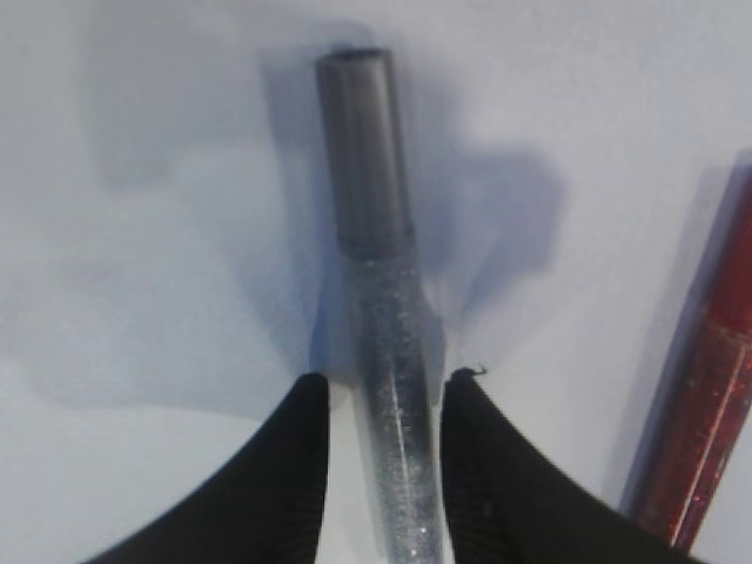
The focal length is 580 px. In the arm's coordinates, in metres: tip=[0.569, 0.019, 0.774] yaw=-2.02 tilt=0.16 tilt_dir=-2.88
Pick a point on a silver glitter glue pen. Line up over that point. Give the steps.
Silver glitter glue pen: at (381, 342)
Going straight down, the gripper lands at: (386, 415)
Error right in the picture ≈ -0.002 m
Error up in the picture ≈ 0.017 m
Picture right, in the arm's axes = (cos(yaw), sin(yaw)) = (cos(-2.02), sin(-2.02)) = (-0.434, -0.901)
Picture up, in the arm's axes = (-sin(yaw), cos(yaw)) = (0.901, -0.434)
Move = error right · picture right + error up · picture up = -0.002 · (-0.434, -0.901) + 0.017 · (0.901, -0.434) = (0.016, -0.006) m
New position = tip + move = (0.569, 0.019) + (0.016, -0.006) = (0.585, 0.013) m
Length of the move = √(0.016² + (-0.006)²) = 0.017 m
Lined up before the move (within 0.02 m)? 0.017 < 0.02, so yes
